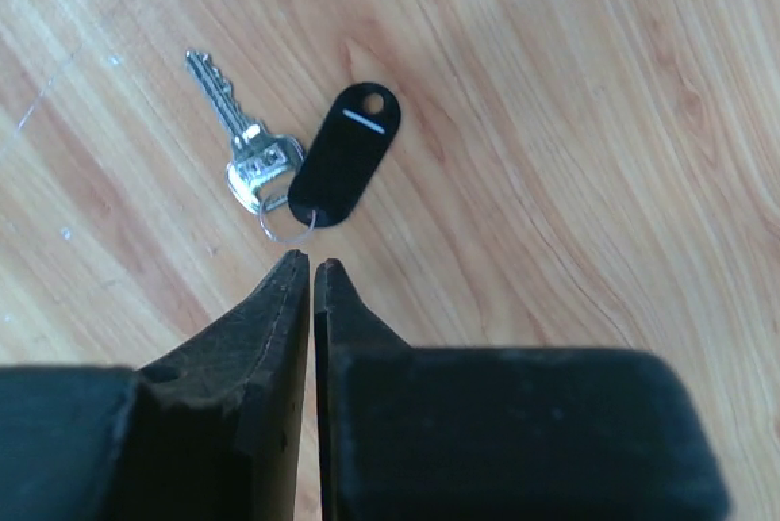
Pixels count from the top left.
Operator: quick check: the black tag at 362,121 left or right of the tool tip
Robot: right
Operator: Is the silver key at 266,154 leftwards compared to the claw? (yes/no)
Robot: yes
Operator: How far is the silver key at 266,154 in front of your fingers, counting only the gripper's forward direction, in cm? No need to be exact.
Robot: 4
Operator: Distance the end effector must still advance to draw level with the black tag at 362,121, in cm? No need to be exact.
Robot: 5
